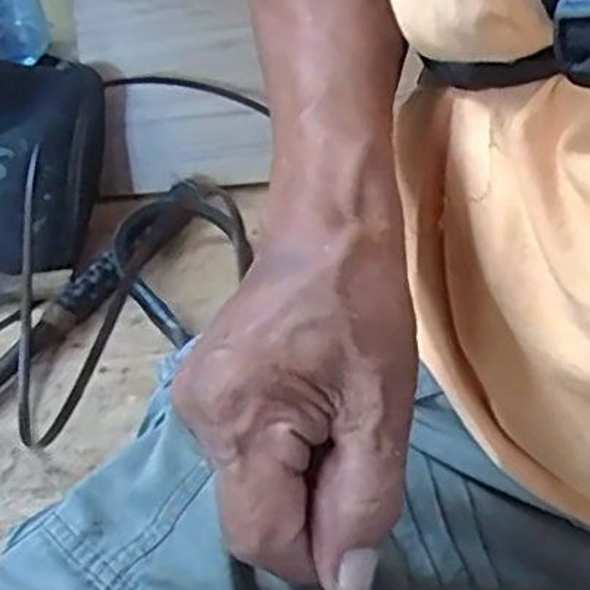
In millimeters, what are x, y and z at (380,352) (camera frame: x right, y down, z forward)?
(24, 16, 237)

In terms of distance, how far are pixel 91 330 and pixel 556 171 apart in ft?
1.36

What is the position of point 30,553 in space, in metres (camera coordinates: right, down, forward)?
(-0.113, 0.110, 0.356)

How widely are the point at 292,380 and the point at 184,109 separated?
20.06 inches

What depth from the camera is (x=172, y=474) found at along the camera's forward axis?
14.33 inches

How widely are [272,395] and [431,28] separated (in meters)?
0.12

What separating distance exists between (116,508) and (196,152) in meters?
0.41

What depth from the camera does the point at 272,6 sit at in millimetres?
330

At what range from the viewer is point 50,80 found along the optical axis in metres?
0.68

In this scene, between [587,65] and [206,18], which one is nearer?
[587,65]

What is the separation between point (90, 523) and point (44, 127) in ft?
1.25

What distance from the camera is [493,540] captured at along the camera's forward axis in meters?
0.37

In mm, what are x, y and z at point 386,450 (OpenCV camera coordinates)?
(25, 42, 234)

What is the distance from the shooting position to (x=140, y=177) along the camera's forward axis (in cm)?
72.3

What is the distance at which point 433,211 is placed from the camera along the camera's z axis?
33.4 centimetres

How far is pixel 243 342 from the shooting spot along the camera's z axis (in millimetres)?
236

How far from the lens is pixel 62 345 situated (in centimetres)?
58.7

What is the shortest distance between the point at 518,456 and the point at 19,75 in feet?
1.71

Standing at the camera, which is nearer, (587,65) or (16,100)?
(587,65)

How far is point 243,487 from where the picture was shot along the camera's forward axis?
22.6 centimetres
